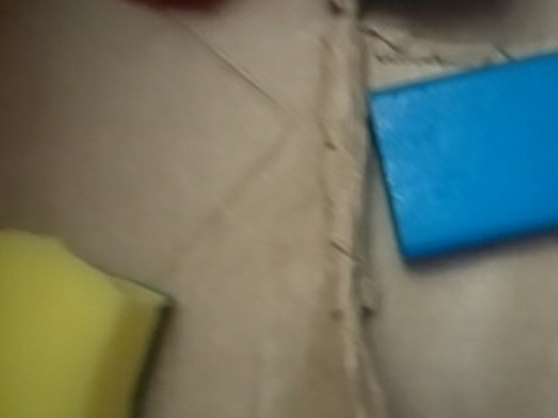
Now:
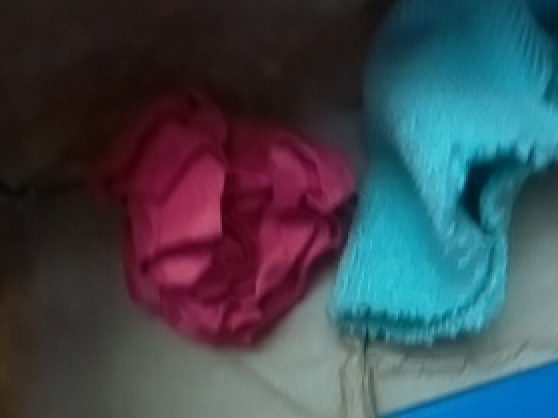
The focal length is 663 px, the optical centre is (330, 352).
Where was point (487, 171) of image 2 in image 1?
out of view
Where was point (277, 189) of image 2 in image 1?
out of view
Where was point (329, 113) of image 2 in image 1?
out of view
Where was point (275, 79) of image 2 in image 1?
out of view
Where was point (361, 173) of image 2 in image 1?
out of view
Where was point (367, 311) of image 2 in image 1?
out of view
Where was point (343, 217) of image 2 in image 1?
out of view
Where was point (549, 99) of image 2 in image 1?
out of view
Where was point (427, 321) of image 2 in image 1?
out of view
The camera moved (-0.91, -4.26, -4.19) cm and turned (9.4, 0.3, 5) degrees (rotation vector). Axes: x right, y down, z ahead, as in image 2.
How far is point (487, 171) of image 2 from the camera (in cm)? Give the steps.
Same point in image 1: out of view, so can't triangulate
Depth by eye ≈ 13.2 cm
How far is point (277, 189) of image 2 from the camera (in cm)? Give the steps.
Same point in image 1: out of view, so can't triangulate
Depth by eye ≈ 14.2 cm
